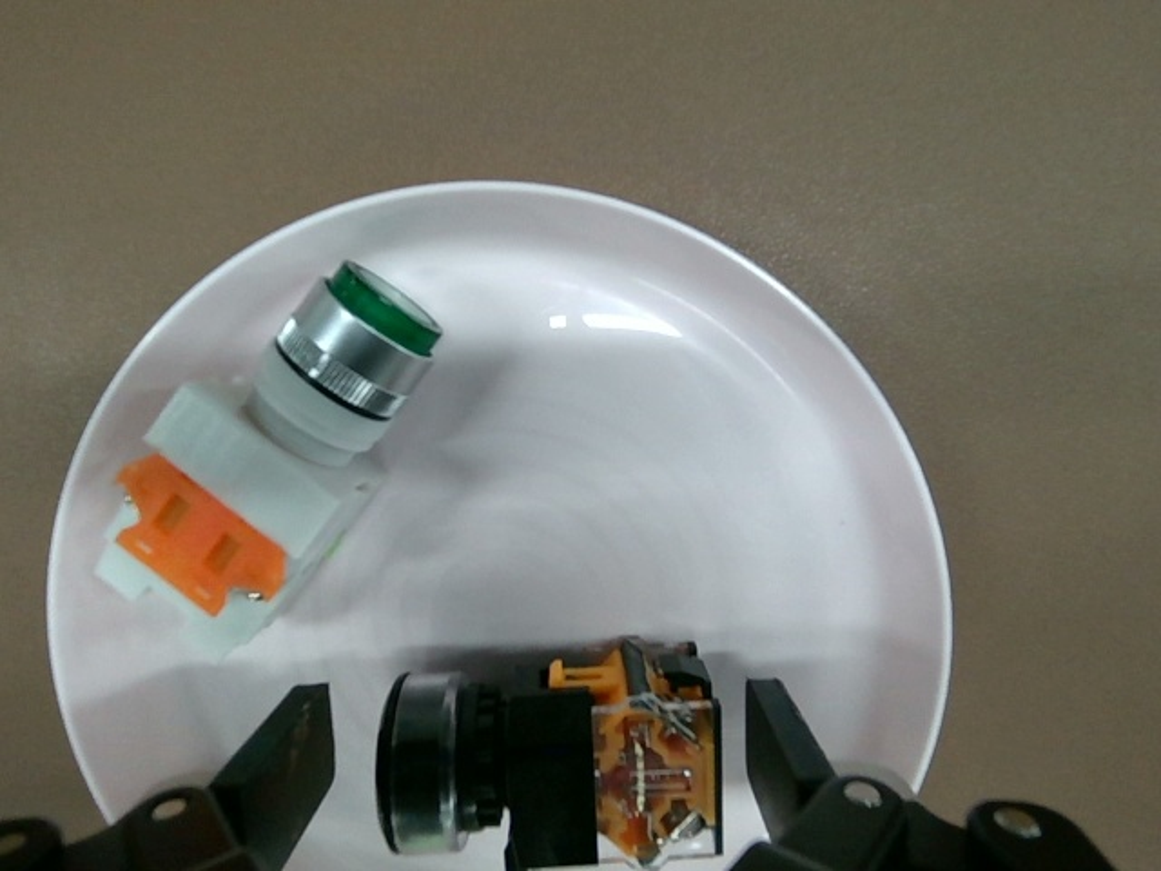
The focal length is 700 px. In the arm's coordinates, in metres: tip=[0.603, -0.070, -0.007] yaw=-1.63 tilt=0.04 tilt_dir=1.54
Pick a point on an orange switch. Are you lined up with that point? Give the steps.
Orange switch: pixel (565, 763)
Going straight down, the gripper lands at: (538, 693)
Error right in the image ~ 0.008 m
Error up in the image ~ 0.000 m
Image right, in the arm's axes = (cos(yaw), sin(yaw)) = (cos(-1.63), sin(-1.63)) = (-0.059, -0.998)
Image up, in the arm's axes = (-sin(yaw), cos(yaw)) = (0.998, -0.059)
Move = error right * image right + error up * image up = 0.008 * (-0.059, -0.998) + 0.000 * (0.998, -0.059) = (0.000, -0.008) m
New position = tip + move = (0.603, -0.070) + (0.000, -0.008) = (0.603, -0.078) m
Distance to move = sqrt(0.000**2 + (-0.008)**2) = 0.008 m
Lined up (within 0.02 m)? 0.008 < 0.02, so yes
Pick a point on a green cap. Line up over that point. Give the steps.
Green cap: pixel (385, 309)
Going straight down, the gripper lands at: (538, 693)
Error right in the image ~ -0.024 m
Error up in the image ~ 0.088 m
Image right, in the arm's axes = (cos(yaw), sin(yaw)) = (cos(-1.63), sin(-1.63)) = (-0.059, -0.998)
Image up, in the arm's axes = (-sin(yaw), cos(yaw)) = (0.998, -0.059)
Move = error right * image right + error up * image up = -0.024 * (-0.059, -0.998) + 0.088 * (0.998, -0.059) = (0.089, 0.019) m
New position = tip + move = (0.603, -0.070) + (0.089, 0.019) = (0.692, -0.051) m
Distance to move = sqrt(0.089**2 + 0.019**2) = 0.091 m
Lined up to begin with (within 0.02 m)? 0.091 >= 0.02, so no
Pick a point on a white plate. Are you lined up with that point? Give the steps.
White plate: pixel (726, 456)
Going straight down, the gripper lands at: (538, 693)
Error right in the image ~ 0.043 m
Error up in the image ~ 0.057 m
Image right, in the arm's axes = (cos(yaw), sin(yaw)) = (cos(-1.63), sin(-1.63)) = (-0.059, -0.998)
Image up, in the arm's axes = (-sin(yaw), cos(yaw)) = (0.998, -0.059)
Move = error right * image right + error up * image up = 0.043 * (-0.059, -0.998) + 0.057 * (0.998, -0.059) = (0.054, -0.046) m
New position = tip + move = (0.603, -0.070) + (0.054, -0.046) = (0.657, -0.116) m
Distance to move = sqrt(0.054**2 + (-0.046)**2) = 0.071 m
Lined up (within 0.02 m)? 0.071 >= 0.02, so no
